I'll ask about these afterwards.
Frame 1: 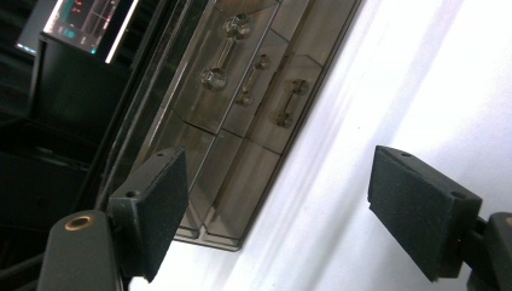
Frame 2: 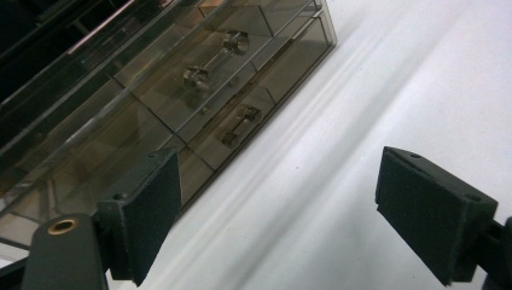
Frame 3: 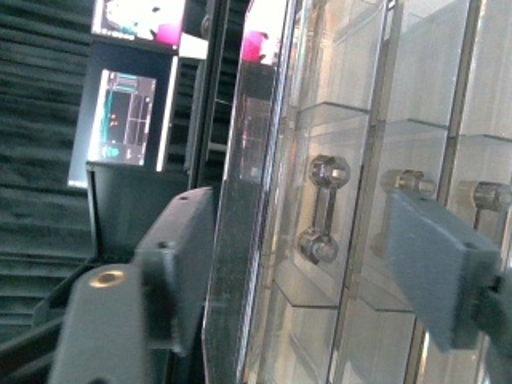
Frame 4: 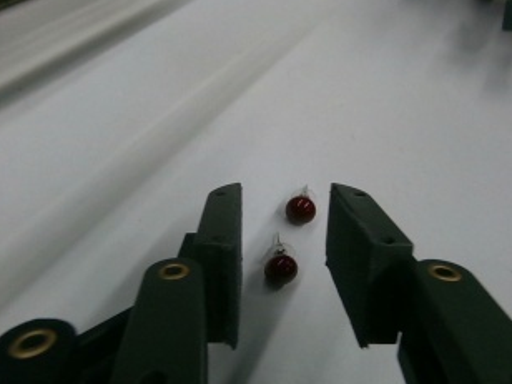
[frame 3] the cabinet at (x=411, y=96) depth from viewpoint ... 123 millimetres
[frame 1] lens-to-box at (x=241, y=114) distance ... 175 millimetres
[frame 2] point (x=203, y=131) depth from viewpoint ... 177 millimetres
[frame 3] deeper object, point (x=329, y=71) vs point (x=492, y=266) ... point (x=329, y=71)
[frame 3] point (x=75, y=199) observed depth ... 1687 millimetres
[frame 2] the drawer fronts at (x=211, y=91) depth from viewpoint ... 169 millimetres
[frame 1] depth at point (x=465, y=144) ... 109 millimetres
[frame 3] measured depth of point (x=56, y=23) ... 1612 millimetres
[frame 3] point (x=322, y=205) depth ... 120 millimetres
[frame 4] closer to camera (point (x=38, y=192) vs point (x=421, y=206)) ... point (x=38, y=192)
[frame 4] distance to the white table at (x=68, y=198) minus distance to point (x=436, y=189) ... -36 millimetres
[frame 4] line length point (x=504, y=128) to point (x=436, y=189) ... 75 millimetres
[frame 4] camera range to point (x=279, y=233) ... 140 millimetres
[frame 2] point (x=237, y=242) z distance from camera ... 161 millimetres
